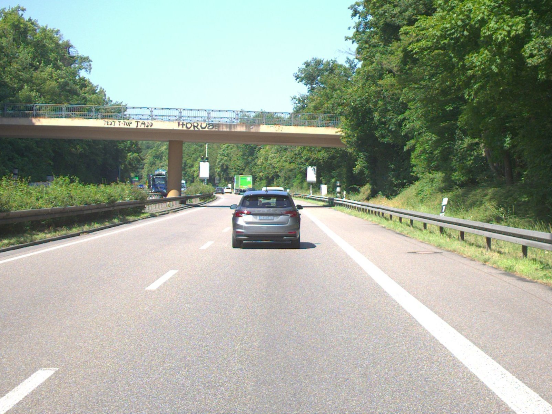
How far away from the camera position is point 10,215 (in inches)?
1164

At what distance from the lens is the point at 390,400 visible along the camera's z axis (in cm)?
857

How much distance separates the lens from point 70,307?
592 inches

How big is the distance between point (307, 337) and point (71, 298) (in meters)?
4.93

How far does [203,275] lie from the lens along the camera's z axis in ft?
66.6

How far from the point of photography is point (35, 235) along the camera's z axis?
104 feet

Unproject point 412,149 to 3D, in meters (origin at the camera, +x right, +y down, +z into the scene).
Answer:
(9.11, -3.84, 78.83)

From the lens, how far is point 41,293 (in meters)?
17.0

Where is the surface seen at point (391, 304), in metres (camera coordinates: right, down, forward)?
(1.55, 1.29, 15.86)

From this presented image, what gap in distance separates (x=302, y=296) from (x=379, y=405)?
8.41 metres

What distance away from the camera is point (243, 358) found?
10.7 m

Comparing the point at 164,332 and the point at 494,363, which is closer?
the point at 494,363

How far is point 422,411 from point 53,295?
940cm

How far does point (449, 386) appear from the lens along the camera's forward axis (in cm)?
919

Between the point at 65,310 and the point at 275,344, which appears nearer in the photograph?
the point at 275,344

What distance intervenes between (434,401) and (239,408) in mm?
1544

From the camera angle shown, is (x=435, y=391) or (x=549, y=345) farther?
(x=549, y=345)

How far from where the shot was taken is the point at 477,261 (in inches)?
990

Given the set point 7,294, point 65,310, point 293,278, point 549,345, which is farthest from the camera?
point 293,278

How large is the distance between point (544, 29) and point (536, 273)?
6.24 m

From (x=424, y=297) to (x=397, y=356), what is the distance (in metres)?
5.89

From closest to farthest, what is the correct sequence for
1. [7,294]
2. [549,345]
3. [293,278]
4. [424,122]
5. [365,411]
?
[365,411], [549,345], [7,294], [293,278], [424,122]

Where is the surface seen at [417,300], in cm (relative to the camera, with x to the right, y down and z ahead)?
(195, 128, 1622)
